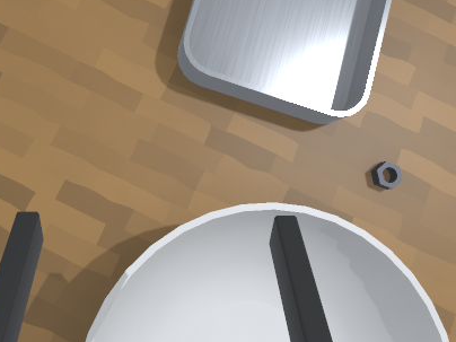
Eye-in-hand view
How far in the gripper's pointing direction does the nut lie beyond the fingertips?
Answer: Roughly 109 millimetres
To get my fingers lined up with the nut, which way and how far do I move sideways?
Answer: Right: 123 millimetres
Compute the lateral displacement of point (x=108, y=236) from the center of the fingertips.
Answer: Left: 26 millimetres
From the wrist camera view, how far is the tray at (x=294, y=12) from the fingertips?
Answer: Roughly 181 millimetres
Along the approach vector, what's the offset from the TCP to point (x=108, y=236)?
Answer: Roughly 77 millimetres
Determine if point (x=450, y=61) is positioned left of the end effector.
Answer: No
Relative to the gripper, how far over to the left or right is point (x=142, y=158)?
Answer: Left: 9 millimetres
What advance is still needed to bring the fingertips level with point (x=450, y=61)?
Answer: Roughly 160 millimetres
